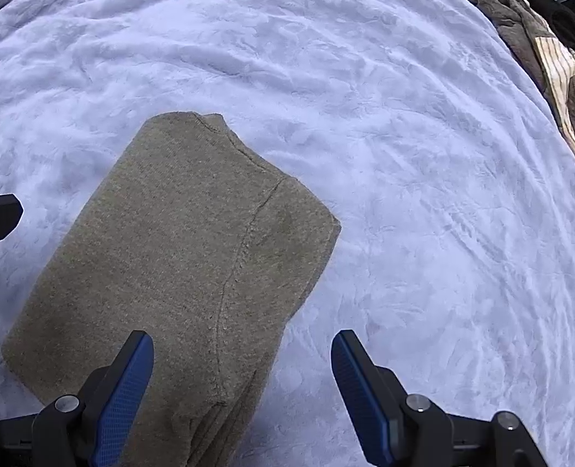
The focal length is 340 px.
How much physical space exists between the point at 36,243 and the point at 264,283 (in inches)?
8.50

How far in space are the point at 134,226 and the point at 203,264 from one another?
2.43 inches

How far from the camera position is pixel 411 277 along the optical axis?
306 mm

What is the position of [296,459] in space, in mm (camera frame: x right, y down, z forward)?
(14, 184, 232)

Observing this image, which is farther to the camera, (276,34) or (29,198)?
(276,34)

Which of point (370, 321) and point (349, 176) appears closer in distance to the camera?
point (370, 321)

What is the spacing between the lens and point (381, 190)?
0.333 m

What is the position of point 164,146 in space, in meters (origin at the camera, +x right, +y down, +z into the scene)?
(-0.105, -0.077, 0.273)

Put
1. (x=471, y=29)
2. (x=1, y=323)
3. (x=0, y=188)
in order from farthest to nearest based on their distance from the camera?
(x=471, y=29), (x=0, y=188), (x=1, y=323)

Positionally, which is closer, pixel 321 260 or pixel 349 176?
pixel 321 260

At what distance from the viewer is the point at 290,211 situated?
0.277 metres

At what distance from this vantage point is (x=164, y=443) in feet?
0.627

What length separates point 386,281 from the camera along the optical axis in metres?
0.300

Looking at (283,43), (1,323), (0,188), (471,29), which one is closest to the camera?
(1,323)

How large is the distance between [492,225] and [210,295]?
0.326 m

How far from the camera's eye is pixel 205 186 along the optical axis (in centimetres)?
27.5

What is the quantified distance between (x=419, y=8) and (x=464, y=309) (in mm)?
489

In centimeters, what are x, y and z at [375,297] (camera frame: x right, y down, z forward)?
(8.0, 5.6, 29.2)

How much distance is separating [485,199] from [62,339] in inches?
17.74

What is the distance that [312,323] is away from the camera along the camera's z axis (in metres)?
0.274

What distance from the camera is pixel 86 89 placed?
320mm

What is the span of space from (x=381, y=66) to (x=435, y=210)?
0.200 metres

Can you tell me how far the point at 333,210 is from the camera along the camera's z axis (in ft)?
1.033
